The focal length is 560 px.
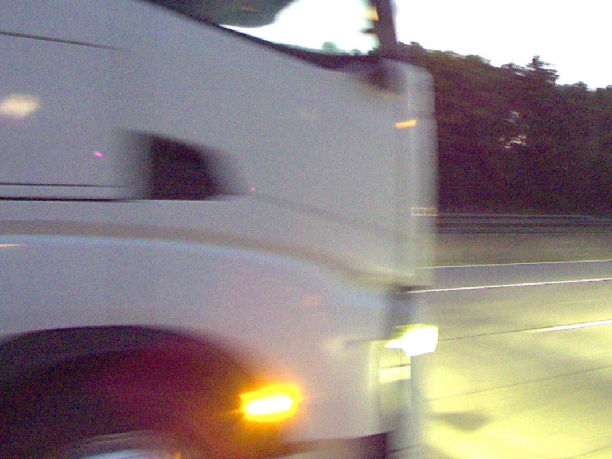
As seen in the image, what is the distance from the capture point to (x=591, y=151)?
49.6 meters

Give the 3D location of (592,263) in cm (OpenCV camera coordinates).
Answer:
(875, 101, 1633)

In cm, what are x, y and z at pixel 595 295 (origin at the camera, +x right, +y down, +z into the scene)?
(545, 119, 1009)

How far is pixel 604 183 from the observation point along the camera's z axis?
55457 mm

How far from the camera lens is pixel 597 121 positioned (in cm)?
5068

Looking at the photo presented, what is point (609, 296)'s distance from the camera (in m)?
10.1

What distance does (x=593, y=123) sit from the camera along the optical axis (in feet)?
167

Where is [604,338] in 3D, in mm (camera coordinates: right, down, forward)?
(3625, 1272, 6520)

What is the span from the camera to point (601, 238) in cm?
1890

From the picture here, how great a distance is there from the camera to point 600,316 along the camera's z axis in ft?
26.3

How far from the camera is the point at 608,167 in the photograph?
178 feet

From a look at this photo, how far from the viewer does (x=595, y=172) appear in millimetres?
54677
